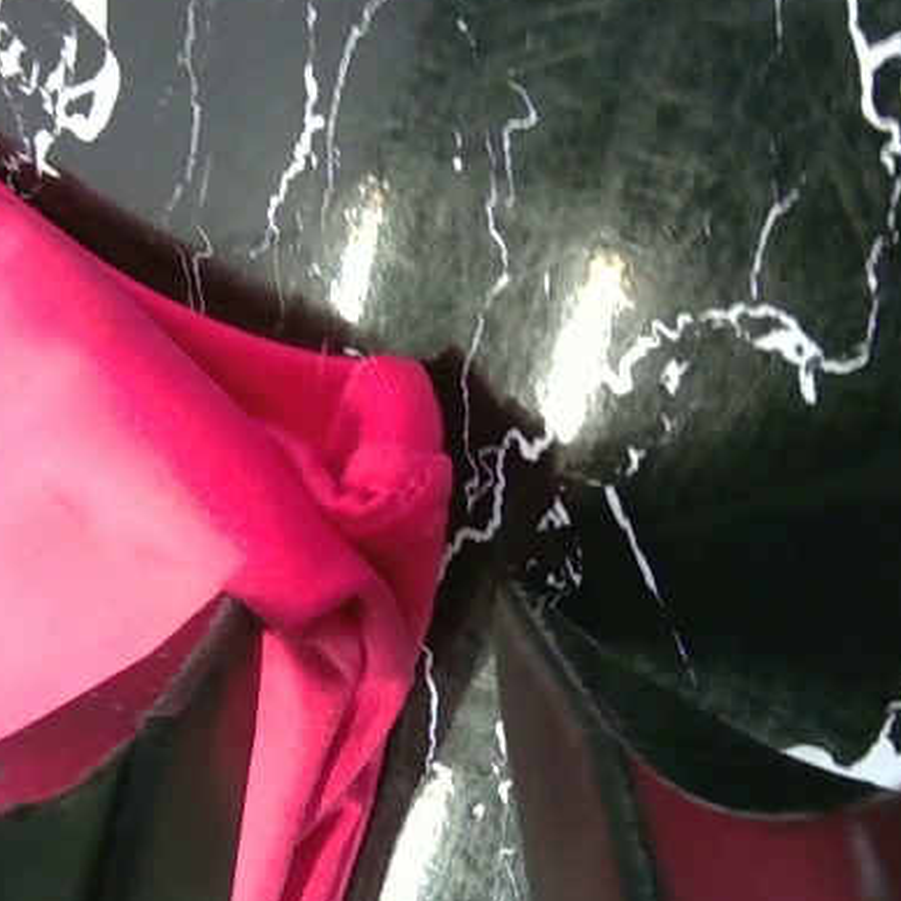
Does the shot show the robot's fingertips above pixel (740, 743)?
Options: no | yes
yes
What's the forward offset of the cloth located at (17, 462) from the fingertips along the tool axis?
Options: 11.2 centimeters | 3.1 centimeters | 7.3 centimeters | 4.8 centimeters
3.1 centimeters
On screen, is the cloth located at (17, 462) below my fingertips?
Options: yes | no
no
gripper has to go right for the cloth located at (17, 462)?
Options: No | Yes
No
